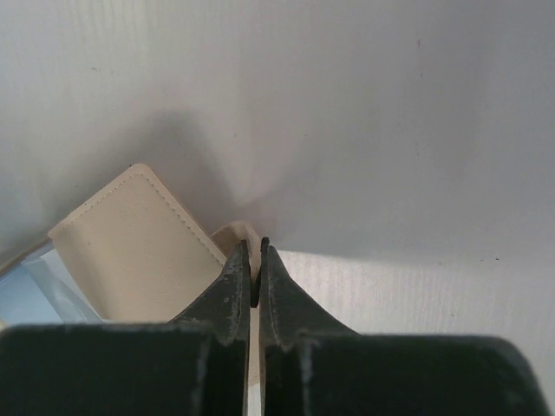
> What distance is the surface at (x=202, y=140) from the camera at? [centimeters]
14.7 cm
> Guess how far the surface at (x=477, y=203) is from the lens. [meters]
0.133 m
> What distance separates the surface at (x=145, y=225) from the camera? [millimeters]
155 mm
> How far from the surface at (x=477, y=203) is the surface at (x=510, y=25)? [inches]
2.2 in
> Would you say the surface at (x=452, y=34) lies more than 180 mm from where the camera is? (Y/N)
N
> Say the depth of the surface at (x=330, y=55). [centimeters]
12.7 cm
